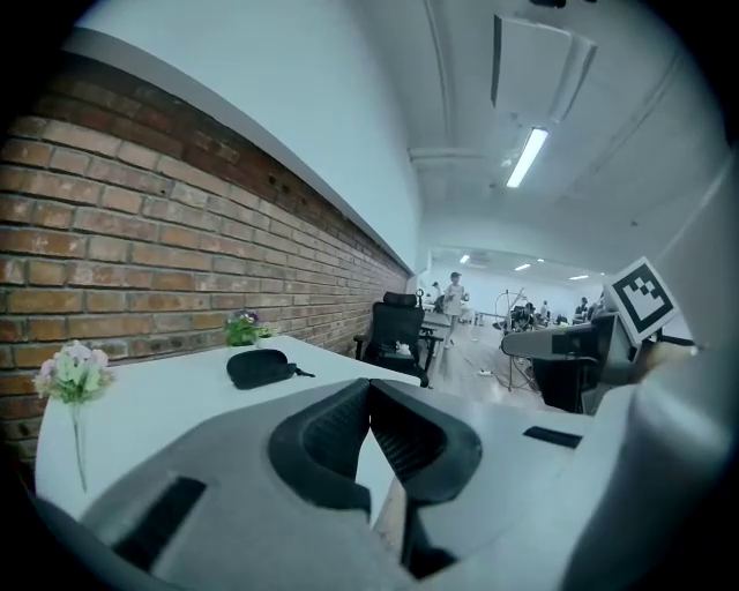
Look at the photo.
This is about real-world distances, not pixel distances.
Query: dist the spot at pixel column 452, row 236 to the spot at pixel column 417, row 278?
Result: 112 cm.
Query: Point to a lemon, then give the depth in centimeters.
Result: Not in view.
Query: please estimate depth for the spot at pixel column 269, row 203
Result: 57 cm.
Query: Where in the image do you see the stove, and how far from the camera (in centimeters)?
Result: Not in the image.
